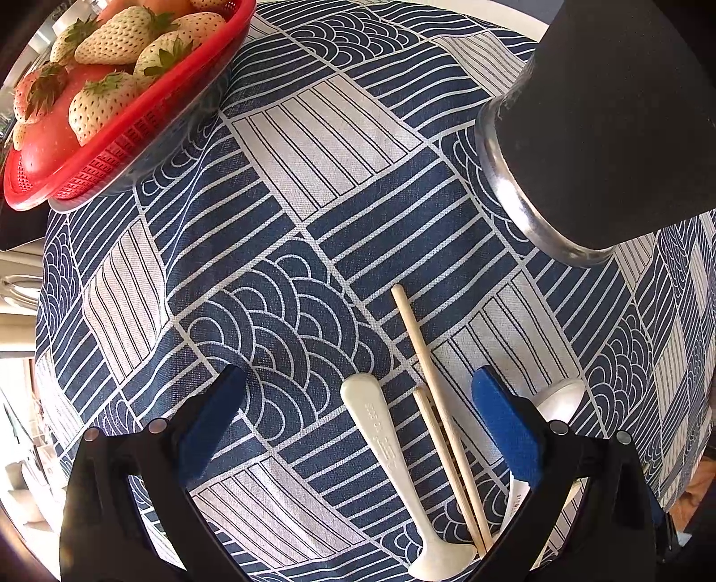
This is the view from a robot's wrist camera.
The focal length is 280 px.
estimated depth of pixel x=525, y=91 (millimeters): 78
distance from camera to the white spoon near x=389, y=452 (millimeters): 104
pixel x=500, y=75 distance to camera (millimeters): 128
